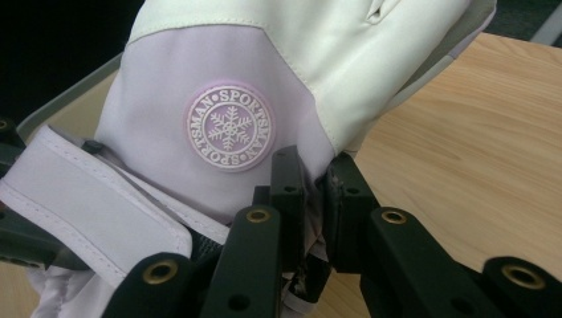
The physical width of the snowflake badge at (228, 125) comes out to 1 inch.
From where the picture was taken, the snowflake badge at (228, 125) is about 4 inches away.
